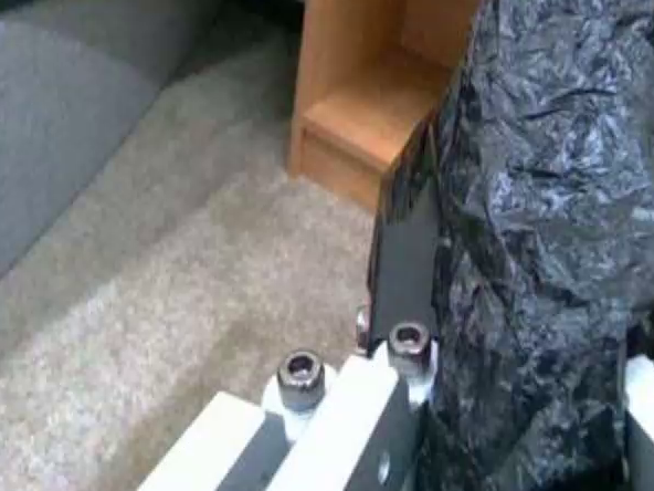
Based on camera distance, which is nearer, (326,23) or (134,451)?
(134,451)

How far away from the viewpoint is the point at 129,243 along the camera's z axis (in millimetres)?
564

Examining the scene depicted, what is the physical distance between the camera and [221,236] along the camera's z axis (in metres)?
0.592

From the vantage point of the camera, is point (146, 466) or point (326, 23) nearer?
point (146, 466)

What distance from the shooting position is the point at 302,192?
0.668 metres

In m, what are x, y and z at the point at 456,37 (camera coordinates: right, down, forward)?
(0.206, -0.248, 0.824)

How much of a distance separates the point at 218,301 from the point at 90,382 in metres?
0.119

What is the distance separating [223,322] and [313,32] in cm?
26.4

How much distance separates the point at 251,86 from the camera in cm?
82.0

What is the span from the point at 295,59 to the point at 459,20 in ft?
0.901

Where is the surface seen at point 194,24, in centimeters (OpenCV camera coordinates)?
(-19.5, -25.1, 83.9)

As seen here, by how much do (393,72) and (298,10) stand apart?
0.887 feet

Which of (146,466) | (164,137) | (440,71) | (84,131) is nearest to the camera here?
(146,466)

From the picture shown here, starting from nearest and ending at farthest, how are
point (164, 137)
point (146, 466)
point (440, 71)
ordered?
point (146, 466), point (164, 137), point (440, 71)

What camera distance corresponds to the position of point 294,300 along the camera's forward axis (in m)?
0.549

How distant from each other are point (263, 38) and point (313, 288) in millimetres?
491

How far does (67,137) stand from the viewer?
0.550 m

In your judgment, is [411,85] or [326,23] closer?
[326,23]

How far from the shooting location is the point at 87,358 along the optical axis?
1.544ft

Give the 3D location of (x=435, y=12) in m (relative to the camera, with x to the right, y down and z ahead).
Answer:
(0.173, -0.277, 0.826)

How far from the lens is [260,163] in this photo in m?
0.695

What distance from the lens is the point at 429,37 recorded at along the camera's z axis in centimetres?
84.5

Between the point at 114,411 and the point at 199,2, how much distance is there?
0.549m
